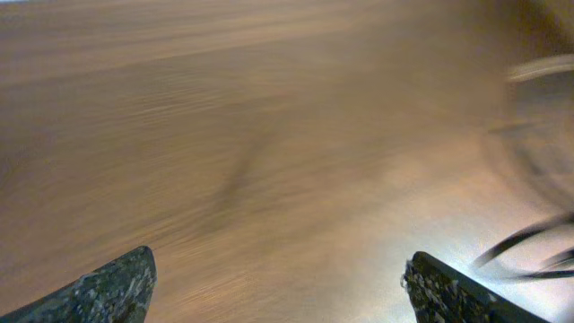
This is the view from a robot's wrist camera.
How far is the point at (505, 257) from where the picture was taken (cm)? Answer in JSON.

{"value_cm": 44.4}

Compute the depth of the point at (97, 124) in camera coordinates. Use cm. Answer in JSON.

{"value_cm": 38.3}

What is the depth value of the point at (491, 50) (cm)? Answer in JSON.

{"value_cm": 64.6}

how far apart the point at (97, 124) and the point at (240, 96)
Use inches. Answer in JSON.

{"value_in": 7.8}

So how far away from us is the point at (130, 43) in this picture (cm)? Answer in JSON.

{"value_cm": 44.3}

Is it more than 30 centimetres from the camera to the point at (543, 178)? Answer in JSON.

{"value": true}

